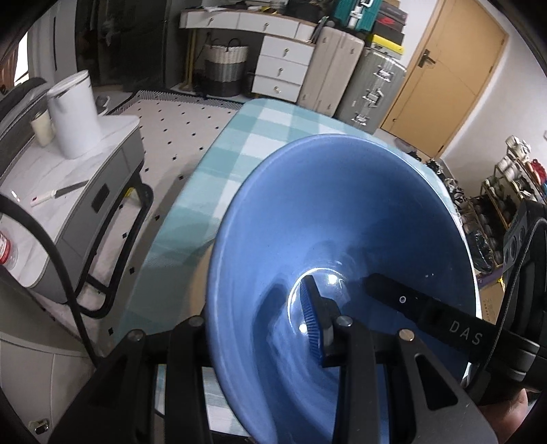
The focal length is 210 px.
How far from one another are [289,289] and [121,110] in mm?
1726

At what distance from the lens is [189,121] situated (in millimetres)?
1104

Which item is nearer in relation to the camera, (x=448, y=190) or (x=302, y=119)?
(x=302, y=119)

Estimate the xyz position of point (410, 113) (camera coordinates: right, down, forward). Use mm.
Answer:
(1390, -1135, 1537)

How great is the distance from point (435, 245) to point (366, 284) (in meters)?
0.06

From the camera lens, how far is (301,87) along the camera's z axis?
1245mm

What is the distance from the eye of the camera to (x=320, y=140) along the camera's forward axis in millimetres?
98

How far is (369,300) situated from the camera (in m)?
0.15

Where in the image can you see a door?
(444, 68)

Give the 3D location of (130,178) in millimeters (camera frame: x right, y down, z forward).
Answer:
(-441, -150, 533)

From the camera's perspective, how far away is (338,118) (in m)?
1.37

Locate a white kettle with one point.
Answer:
[75,112]

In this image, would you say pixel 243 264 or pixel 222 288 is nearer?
pixel 222 288

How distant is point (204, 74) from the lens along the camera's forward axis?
1266mm

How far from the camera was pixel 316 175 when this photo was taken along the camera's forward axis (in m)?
0.11

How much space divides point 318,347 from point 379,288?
0.09m

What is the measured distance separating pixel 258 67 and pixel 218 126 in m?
0.56

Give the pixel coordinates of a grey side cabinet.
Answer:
(89, 191)

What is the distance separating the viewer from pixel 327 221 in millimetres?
139

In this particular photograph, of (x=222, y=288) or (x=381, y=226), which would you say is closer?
(x=222, y=288)
